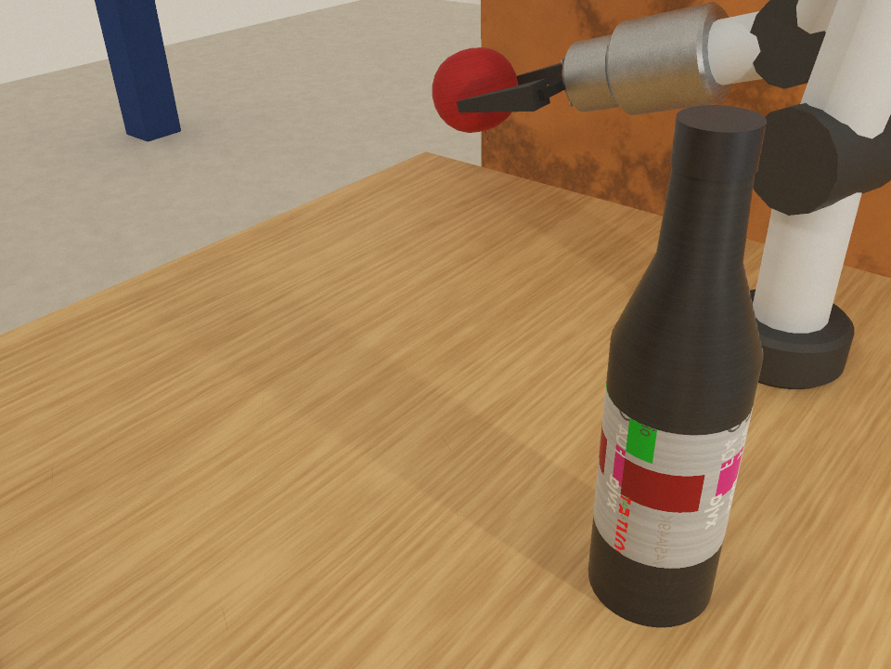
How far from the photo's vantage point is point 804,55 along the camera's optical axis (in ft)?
1.84

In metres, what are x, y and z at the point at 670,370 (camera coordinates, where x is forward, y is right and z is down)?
(0.310, 0.085, 0.013)

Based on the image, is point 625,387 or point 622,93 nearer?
point 625,387

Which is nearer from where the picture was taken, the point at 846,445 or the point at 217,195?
the point at 846,445

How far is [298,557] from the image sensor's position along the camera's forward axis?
1.392 feet

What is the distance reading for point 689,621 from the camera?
38.4 centimetres

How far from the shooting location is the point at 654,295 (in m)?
0.31

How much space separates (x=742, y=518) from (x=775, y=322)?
0.489 feet

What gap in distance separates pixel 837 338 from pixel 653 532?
0.25 m

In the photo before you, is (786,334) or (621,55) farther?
(621,55)

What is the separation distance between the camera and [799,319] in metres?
0.52

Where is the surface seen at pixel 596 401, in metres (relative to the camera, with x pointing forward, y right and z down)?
(0.529, 0.097, 0.043)

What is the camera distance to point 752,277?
66.2 centimetres

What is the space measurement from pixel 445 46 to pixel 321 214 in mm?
4210

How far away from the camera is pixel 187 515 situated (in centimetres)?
45.2

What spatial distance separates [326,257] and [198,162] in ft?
8.95

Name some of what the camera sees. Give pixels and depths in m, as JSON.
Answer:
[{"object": "bottle", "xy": [680, 384], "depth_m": 0.309}]

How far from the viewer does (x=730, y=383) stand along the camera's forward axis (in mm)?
309
